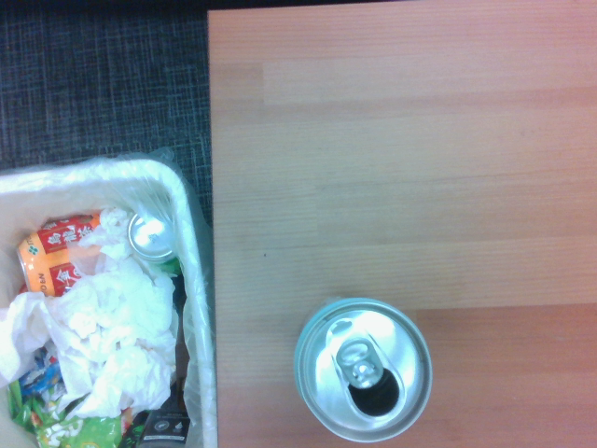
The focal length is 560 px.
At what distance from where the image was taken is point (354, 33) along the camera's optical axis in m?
0.40

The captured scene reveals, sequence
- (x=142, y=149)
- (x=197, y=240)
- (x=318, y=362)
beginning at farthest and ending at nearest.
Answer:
(x=142, y=149), (x=197, y=240), (x=318, y=362)

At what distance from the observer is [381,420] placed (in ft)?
0.73

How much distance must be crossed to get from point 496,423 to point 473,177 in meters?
0.16

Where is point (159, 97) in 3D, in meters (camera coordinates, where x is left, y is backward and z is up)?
(0.220, -0.886, 0.190)

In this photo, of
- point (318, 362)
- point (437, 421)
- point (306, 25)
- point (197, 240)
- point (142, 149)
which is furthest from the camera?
point (142, 149)

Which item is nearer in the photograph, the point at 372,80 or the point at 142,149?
the point at 372,80

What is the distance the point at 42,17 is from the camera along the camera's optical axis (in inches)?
36.17

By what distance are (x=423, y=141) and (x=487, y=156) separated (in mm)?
43

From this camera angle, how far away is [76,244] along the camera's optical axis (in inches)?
22.96

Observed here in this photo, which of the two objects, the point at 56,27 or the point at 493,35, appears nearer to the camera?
the point at 493,35

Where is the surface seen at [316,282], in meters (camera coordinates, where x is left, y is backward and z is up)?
(-0.011, -0.375, -0.042)

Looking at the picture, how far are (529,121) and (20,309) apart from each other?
43.5cm

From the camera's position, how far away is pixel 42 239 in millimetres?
570

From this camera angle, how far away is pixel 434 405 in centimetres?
36.3

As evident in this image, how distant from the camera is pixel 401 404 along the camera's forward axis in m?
0.23

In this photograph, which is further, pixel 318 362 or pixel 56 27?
pixel 56 27

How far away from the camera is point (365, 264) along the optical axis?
1.233ft

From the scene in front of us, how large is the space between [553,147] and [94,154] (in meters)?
0.70

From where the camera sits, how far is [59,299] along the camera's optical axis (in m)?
0.55

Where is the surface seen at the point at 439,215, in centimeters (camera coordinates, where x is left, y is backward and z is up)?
(-9.3, -37.9, 0.3)

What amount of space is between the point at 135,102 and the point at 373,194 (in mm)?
614

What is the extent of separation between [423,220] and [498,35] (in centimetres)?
14.0
